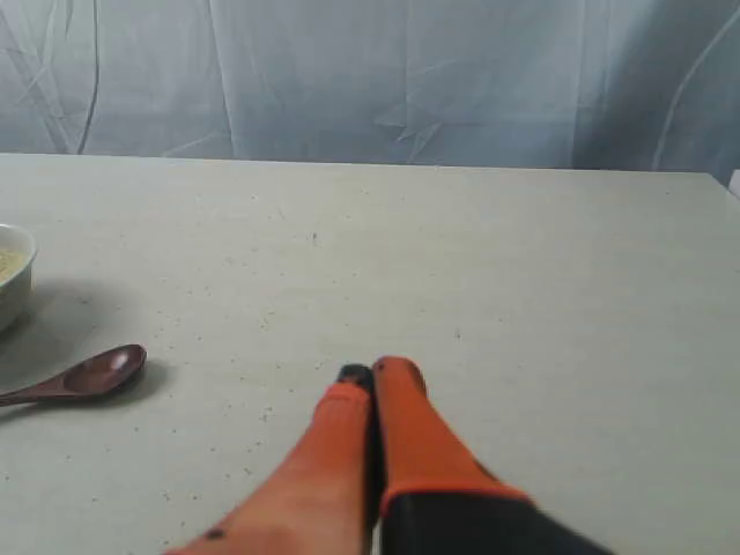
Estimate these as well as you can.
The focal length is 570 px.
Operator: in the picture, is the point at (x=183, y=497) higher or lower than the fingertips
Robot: lower
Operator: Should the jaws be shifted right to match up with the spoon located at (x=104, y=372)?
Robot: no
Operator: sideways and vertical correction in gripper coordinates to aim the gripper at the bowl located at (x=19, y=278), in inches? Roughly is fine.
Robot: left: 9, down: 3
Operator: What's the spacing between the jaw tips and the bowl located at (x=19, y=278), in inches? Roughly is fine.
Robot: 14
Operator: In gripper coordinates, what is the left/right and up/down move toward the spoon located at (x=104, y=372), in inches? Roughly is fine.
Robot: left: 7, down: 5
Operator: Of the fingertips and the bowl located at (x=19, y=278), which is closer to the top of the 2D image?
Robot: the bowl located at (x=19, y=278)
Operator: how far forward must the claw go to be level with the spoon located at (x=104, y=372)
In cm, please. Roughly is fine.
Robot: 22
